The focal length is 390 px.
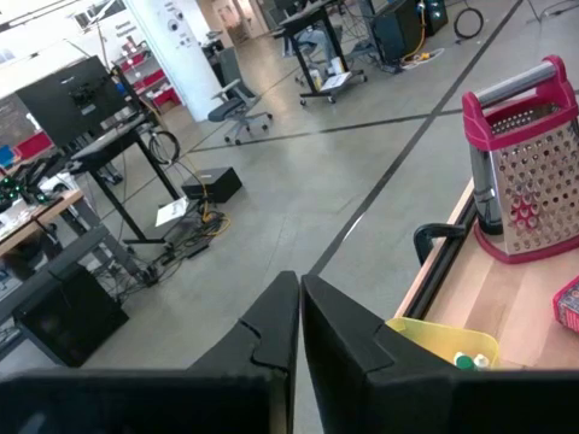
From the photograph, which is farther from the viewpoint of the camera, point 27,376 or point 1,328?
point 1,328

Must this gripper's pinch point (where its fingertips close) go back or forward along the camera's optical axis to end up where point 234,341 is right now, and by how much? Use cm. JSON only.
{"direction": "back", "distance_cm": 4.3}

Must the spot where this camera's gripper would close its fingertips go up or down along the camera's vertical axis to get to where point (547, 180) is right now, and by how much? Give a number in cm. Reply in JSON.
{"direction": "up", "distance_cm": 6.6}

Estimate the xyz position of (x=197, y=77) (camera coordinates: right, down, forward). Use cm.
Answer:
(-125.8, -188.7, 522.4)

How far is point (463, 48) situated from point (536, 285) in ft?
13.080

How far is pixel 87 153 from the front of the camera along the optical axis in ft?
9.173

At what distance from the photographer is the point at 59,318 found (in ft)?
7.609

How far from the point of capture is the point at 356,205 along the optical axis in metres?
2.506

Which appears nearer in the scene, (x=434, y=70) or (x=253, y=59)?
(x=434, y=70)

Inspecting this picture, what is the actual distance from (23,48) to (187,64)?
1.981 meters

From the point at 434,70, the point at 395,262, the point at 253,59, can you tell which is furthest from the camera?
the point at 253,59

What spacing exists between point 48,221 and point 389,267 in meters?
2.118

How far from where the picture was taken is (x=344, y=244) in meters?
2.239

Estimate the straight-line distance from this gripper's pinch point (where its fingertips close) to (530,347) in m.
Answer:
0.466

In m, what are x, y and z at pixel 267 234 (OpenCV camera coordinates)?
(-0.160, 0.122, 2.705)

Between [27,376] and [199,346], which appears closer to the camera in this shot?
[27,376]

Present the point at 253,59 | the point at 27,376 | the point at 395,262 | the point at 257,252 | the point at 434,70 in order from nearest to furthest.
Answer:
the point at 27,376 < the point at 395,262 < the point at 257,252 < the point at 434,70 < the point at 253,59

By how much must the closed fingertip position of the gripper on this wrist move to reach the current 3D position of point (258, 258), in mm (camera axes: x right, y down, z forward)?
(-205, 248, 2398)

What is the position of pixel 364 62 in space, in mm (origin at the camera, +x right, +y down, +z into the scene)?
(922, -1917, 4911)

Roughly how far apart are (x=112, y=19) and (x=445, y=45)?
13.629 feet

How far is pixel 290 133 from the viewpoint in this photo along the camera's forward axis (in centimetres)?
415.7

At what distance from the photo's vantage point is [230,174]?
3470 mm

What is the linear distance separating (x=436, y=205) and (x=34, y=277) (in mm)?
2446

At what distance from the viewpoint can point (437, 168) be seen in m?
2.454

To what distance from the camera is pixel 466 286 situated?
572 millimetres

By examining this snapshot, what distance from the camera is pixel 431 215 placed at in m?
2.112

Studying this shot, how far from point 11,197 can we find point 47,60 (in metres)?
2.959
